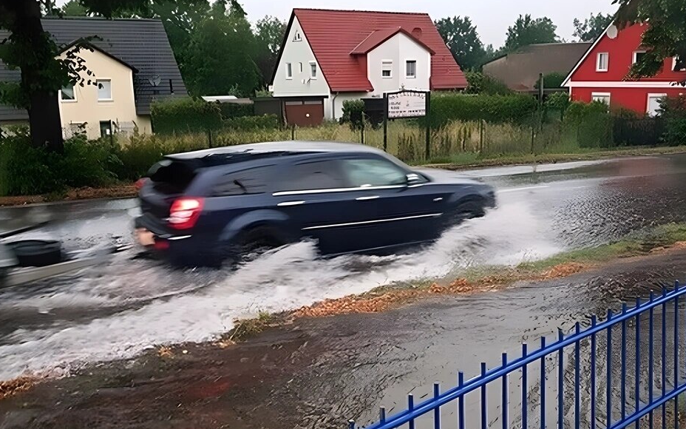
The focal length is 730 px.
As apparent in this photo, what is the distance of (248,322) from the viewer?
7.11m

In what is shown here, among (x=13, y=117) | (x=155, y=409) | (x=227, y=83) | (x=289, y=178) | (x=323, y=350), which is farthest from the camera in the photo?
(x=227, y=83)

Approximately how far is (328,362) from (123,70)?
38633 mm

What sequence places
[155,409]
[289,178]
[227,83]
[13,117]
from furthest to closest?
[227,83]
[13,117]
[289,178]
[155,409]

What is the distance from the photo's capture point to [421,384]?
18.4 feet

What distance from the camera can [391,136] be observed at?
73.3 feet

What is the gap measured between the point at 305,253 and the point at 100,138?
1235 cm

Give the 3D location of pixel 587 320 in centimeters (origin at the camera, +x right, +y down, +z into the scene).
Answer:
(236, 102, 694)

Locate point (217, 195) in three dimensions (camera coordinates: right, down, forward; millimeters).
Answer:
(-1497, -225, 8816)

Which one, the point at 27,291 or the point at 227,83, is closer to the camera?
the point at 27,291

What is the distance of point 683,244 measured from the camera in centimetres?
1014

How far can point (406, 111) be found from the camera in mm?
21882

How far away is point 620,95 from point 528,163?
2632 cm

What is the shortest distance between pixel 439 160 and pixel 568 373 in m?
17.1

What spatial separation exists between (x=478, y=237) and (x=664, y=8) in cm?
1865

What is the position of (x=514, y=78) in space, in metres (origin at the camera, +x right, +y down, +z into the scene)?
(16.64, -13.21, 70.03)

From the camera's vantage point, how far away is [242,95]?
67.8 m

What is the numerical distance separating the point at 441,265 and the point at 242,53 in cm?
6071

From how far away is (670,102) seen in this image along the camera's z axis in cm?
2932

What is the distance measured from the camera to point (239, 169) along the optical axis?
9090 mm

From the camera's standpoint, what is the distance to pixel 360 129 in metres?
23.1

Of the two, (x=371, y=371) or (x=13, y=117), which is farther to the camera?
(x=13, y=117)

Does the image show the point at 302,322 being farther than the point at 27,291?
No
